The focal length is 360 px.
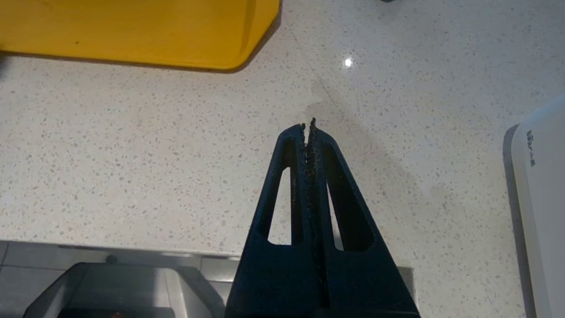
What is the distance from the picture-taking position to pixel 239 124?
1.185ft

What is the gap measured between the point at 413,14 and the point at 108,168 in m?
0.37

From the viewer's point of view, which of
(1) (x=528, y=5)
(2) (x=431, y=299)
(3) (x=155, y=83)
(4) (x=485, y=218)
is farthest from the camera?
(1) (x=528, y=5)

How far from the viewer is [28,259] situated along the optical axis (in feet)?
3.46

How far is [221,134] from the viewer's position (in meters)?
0.36

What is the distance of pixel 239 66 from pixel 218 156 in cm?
9.9

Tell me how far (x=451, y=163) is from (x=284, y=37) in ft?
0.72

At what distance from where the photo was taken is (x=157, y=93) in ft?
1.21

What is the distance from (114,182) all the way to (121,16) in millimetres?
197

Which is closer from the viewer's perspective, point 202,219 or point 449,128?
point 202,219

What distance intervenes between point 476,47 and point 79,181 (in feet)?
1.46

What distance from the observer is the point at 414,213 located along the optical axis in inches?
13.49

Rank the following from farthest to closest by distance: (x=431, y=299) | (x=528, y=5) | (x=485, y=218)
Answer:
(x=528, y=5), (x=485, y=218), (x=431, y=299)

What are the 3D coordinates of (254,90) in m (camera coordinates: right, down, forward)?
(-0.030, -0.072, 0.375)

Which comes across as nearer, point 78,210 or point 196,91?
point 78,210

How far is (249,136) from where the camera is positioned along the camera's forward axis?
35.8cm

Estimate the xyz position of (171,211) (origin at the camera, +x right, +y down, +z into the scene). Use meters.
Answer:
(-0.102, 0.048, 0.328)

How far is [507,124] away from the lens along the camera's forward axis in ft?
1.25

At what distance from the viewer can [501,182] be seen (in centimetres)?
35.9

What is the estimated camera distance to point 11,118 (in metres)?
0.35

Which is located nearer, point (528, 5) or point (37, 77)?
point (37, 77)

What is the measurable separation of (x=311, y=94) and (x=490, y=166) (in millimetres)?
193

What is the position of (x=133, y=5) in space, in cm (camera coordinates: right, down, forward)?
(-17.2, -17.6, 40.4)
